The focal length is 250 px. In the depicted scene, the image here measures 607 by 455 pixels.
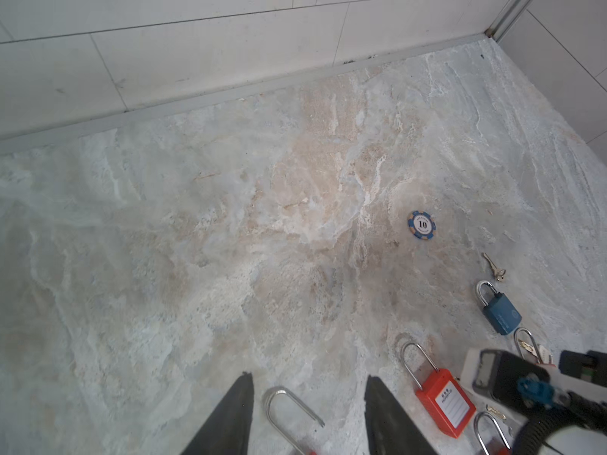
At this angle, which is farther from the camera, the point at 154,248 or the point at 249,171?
the point at 249,171

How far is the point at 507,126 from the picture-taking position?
47.7cm

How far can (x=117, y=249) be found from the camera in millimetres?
262

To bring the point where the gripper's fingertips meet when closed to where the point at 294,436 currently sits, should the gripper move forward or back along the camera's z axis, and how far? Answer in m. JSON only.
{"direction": "forward", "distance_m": 0.136}

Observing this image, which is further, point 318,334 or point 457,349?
point 457,349

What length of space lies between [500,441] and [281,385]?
24.9 centimetres

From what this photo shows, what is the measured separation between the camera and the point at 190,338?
24.3 cm

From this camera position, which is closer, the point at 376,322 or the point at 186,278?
the point at 186,278

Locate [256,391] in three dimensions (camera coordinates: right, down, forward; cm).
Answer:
(-4.4, 14.6, 23.5)

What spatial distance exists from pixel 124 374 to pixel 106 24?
0.322 m

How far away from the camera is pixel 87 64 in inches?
11.43

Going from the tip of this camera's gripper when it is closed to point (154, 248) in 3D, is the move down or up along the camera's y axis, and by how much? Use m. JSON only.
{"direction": "up", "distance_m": 0.035}

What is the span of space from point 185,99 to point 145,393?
331 mm

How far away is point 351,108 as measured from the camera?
40.9cm

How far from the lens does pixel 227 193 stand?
31.0 cm

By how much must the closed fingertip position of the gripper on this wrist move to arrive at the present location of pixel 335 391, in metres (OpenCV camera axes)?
(0.032, 0.099, 0.157)

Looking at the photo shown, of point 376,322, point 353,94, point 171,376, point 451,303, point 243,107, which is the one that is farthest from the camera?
point 353,94

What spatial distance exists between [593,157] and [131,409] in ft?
2.684

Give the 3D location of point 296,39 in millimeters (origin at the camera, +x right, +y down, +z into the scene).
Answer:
(-10, -262, 396)

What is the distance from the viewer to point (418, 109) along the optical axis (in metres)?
0.444

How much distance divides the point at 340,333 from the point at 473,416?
0.560ft

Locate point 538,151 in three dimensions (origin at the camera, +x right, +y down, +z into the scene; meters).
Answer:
(0.433, -0.129, 0.467)

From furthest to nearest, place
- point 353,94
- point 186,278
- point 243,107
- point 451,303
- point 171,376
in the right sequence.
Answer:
1. point 353,94
2. point 243,107
3. point 451,303
4. point 186,278
5. point 171,376

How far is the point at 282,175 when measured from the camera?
1.100 feet

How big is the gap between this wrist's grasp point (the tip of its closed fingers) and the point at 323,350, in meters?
0.184

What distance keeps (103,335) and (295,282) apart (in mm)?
184

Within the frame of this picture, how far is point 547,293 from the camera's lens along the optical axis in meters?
0.349
